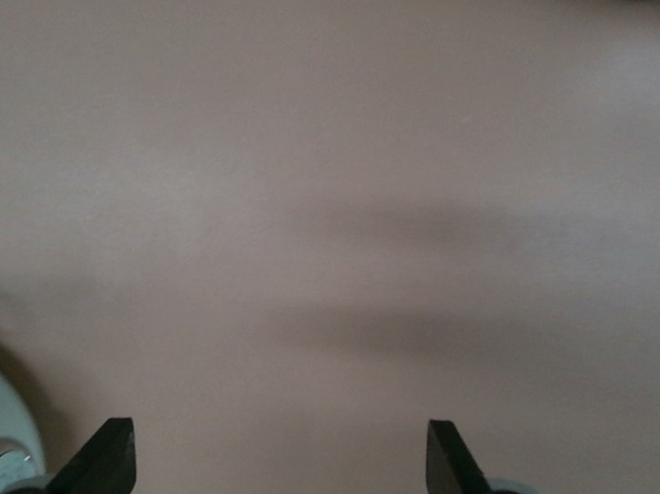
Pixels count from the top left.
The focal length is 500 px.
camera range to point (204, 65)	39.1 centimeters
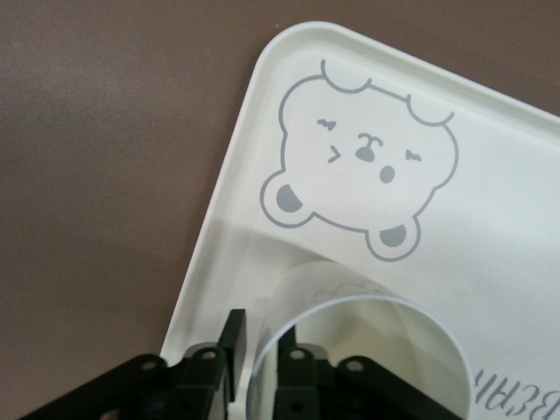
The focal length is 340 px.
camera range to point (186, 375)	10.9 centimeters
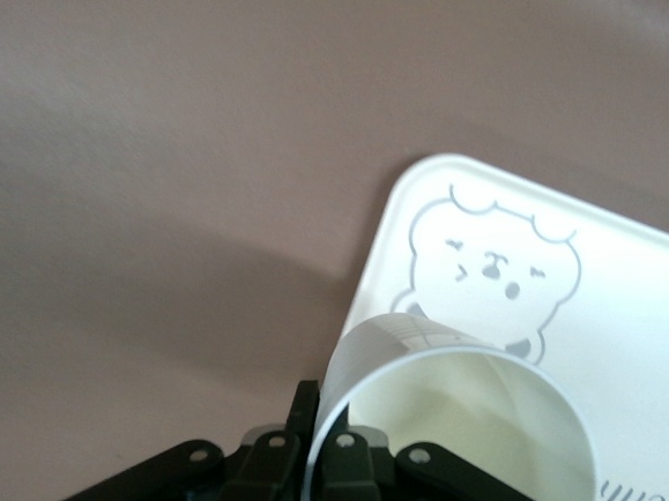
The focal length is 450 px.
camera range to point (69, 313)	23.9 centimeters
